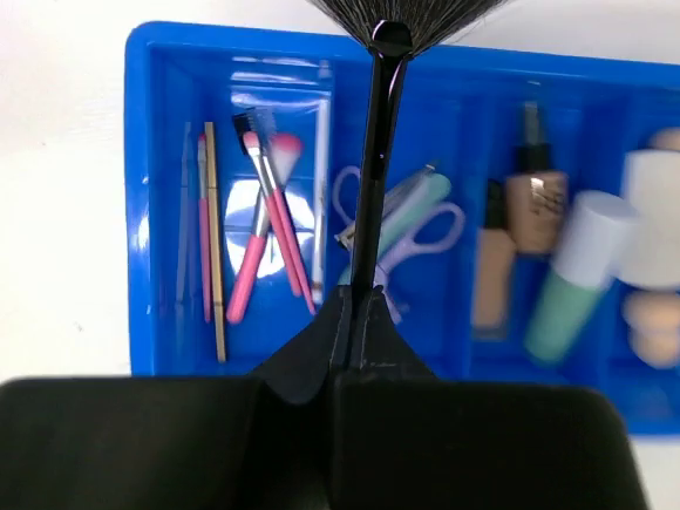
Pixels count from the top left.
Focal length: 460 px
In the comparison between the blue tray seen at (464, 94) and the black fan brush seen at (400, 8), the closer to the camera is the black fan brush.
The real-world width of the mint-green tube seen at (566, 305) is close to 29 millimeters.
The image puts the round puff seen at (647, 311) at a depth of 295 millimeters.
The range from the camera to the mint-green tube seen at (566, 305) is 269 millimeters.
